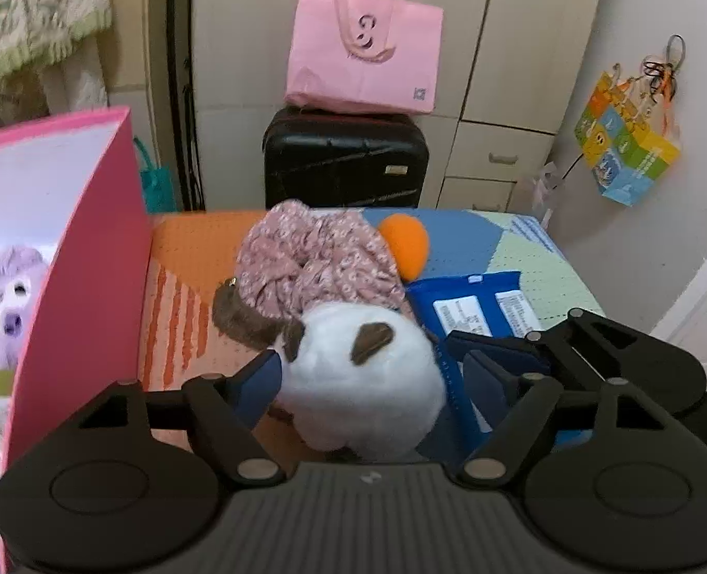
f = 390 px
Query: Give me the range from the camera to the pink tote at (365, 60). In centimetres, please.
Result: 69.9 cm
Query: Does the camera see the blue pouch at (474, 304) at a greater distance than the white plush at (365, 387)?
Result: Yes
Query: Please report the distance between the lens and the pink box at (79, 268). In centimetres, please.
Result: 12.9 cm
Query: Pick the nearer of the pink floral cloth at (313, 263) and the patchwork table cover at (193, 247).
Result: The pink floral cloth
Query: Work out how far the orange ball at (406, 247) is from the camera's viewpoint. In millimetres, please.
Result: 263 mm
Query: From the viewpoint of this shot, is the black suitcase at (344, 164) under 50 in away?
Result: Yes
